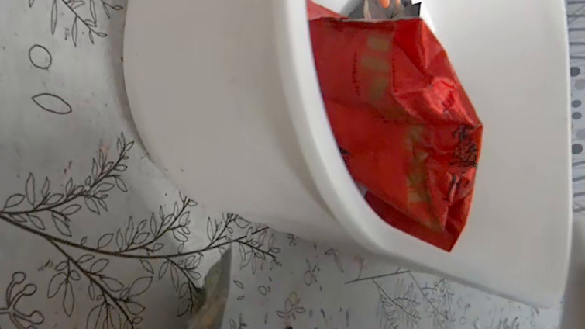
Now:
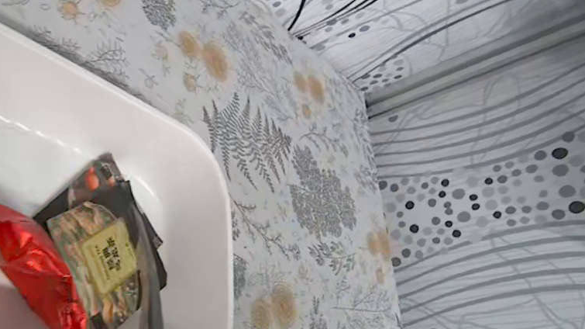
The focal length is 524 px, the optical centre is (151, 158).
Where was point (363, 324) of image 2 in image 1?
hidden
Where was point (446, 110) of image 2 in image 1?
out of view
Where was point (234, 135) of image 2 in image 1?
out of view
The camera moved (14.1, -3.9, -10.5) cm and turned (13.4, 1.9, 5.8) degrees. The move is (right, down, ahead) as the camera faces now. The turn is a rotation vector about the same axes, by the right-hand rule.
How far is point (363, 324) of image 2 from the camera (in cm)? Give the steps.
Same point in image 1: hidden, so can't triangulate
Depth by eye ~ 61.0 cm
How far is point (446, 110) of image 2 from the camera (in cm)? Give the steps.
Same point in image 1: out of view, so can't triangulate
Depth by eye ~ 77.6 cm
